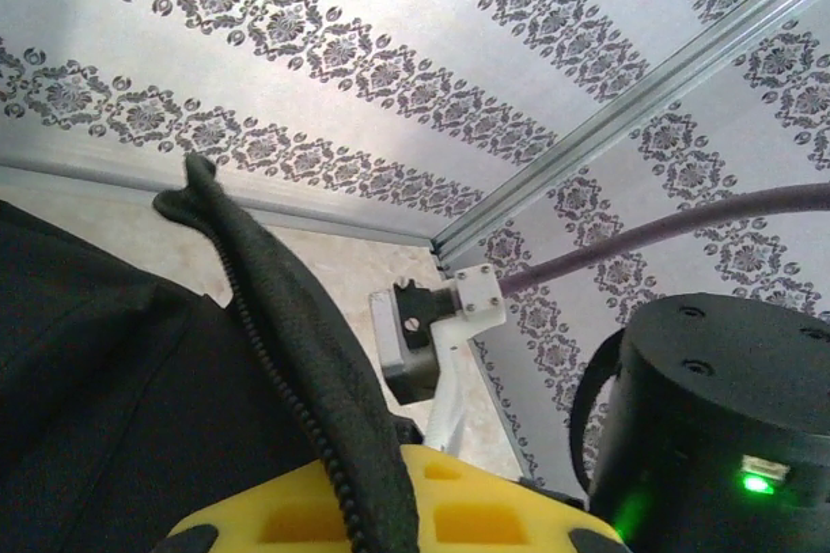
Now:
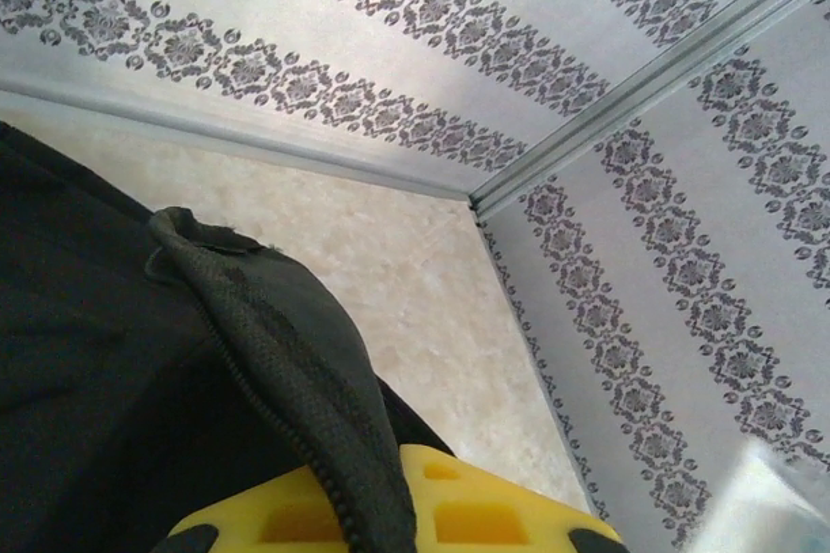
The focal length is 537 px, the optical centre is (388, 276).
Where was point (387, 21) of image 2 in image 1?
[341, 87]
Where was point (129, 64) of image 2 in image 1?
[92, 132]
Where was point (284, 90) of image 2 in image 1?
[244, 150]
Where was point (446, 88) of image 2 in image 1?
[401, 144]
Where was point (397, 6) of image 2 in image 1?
[349, 73]
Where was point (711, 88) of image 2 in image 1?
[649, 140]
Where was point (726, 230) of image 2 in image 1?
[670, 272]
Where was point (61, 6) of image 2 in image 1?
[25, 83]
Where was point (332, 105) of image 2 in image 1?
[291, 162]
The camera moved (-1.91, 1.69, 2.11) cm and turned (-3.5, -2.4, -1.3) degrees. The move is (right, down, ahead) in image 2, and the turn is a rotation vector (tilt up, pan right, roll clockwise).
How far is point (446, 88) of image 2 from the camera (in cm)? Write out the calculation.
Match in image 1: (401, 144)
Lens distortion: small
Without the rotation = (401, 144) rotated by (3.5, 2.4, 1.3) degrees = (427, 109)
Shift in y = 109 - 88 = 21 px
Pixels from centre = 109 - 276 = -167 px
Depth = (focal length · move down - pixels from centre · move ahead) / shift = (537 · 1.69 - (-167) · 2.11) / 21 = (907.53 - (-352.37)) / 21 = 1259.9 / 21 = 60.0 cm
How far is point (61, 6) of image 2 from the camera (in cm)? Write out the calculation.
Match in image 1: (25, 83)
Lens distortion: small
Without the rotation = (25, 83) rotated by (3.5, 2.4, 1.3) degrees = (53, 43)
Shift in y = 43 - 6 = 37 px
Pixels from centre = 43 - 276 = -233 px
Depth = (focal length · move down - pixels from centre · move ahead) / shift = (537 · 1.69 - (-233) · 2.11) / 37 = (907.53 - (-491.63)) / 37 = 1399.16 / 37 = 37.8 cm
